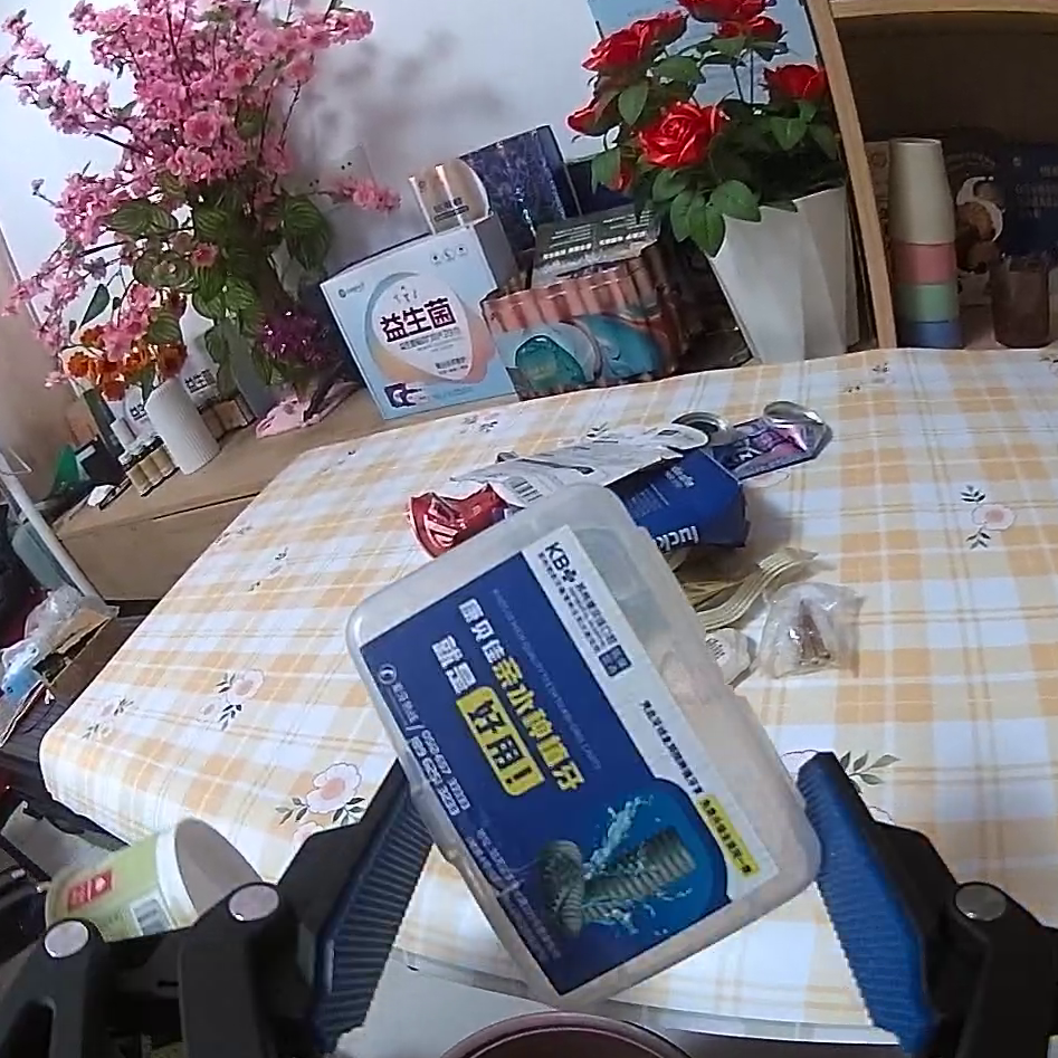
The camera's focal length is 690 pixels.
[request] From the camera, how far is the cup at (137,882) in centimeters? Answer in JSON.
[reply] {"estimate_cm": 14.9}
[request] Can you measure the cup at (137,882) to the blue label at (573,742) in centimeters? Answer in JSON.
[reply] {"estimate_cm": 15.0}
[request] Does the width of the blue label at (573,742) exceed 2 centimeters? Answer in JSON.
[reply] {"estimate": true}
